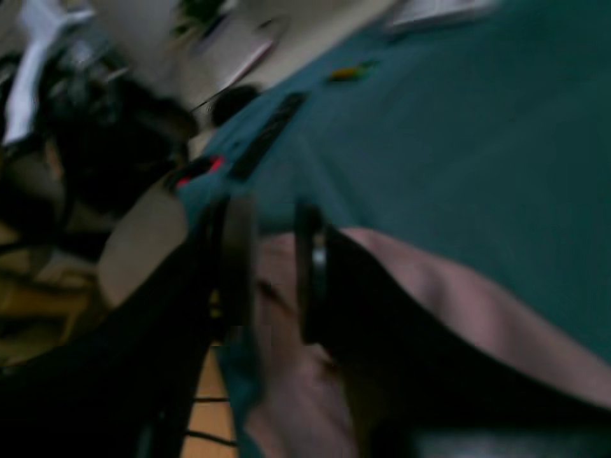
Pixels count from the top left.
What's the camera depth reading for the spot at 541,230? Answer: Around 0.224 m
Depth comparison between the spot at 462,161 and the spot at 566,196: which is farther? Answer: The spot at 462,161
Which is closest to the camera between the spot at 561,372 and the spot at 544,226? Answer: The spot at 561,372
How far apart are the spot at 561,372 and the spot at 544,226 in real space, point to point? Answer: Around 0.085 m
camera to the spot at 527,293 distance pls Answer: Around 0.211 m
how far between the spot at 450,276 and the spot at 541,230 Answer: Around 0.058 m
